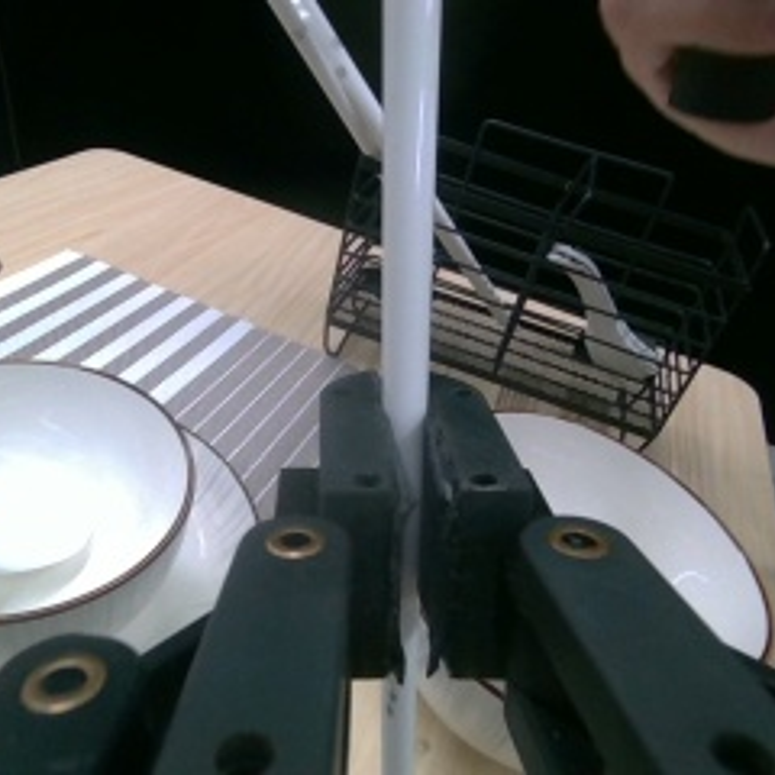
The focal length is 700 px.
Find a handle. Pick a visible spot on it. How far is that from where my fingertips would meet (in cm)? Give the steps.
Where the fingertips would meet: pixel (389, 433), depth ≈ 11.4 cm
Handle: pixel (731, 88), depth ≈ 15.7 cm
Forward = object depth - fingertip depth = 15.7 - 11.4 = 4.3 cm
Right of the fingertips ≈ 8.1 cm
Down from the fingertips ≈ -7.5 cm
Straight-line distance = sqrt(forward^2 + right^2 + down^2) = sqrt(4.3^2 + 8.1^2 + (-7.5)^2) = 11.8 cm
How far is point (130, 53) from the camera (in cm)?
123.3
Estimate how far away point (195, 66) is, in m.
1.189
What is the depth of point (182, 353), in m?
0.415
